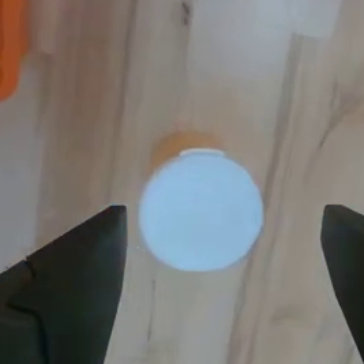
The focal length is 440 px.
Tell me the distance from the viewpoint to the white-capped pill bottle near (200, 214). Tell me briefly. About 0.158 meters from the camera.
Could you tell me the width of the white-capped pill bottle near (200, 214)? Tell me briefly. The white-capped pill bottle near (200, 214): about 0.044 meters.
